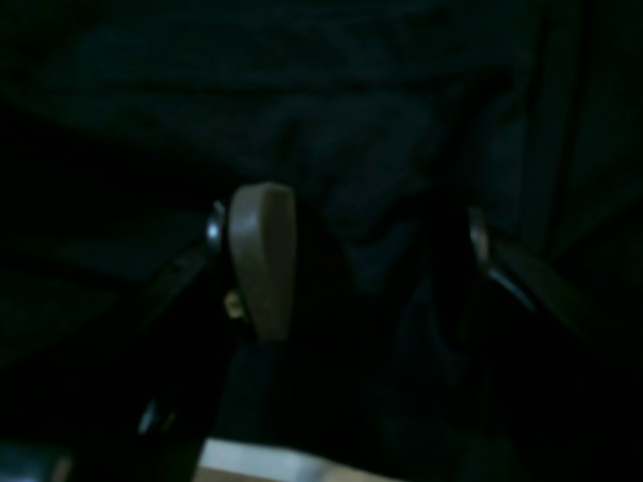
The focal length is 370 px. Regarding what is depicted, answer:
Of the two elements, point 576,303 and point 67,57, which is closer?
point 576,303

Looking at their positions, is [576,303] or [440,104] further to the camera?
[440,104]

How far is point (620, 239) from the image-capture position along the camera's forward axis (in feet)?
0.35

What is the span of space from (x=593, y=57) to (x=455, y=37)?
0.141 ft

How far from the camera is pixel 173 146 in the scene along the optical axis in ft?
0.38

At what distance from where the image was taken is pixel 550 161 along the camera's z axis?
104mm

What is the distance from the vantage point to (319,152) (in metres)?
0.11

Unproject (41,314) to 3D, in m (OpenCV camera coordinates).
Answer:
(-0.088, 0.023, 0.125)

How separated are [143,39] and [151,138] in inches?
1.16

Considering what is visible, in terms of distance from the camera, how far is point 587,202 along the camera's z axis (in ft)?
0.34

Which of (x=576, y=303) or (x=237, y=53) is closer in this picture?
(x=576, y=303)

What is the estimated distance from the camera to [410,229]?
11.0cm

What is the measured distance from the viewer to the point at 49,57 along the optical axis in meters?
0.12

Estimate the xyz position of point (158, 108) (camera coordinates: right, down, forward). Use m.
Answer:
(-0.048, -0.039, 0.115)

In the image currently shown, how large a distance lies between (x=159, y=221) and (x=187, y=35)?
57 millimetres

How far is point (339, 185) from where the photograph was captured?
111mm

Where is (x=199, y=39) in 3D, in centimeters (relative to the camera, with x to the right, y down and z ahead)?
(-3.6, -6.0, 11.3)

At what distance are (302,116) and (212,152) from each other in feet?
0.10

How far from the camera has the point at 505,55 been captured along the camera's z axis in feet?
0.34

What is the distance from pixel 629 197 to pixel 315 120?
100 mm

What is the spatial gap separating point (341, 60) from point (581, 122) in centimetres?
7.6
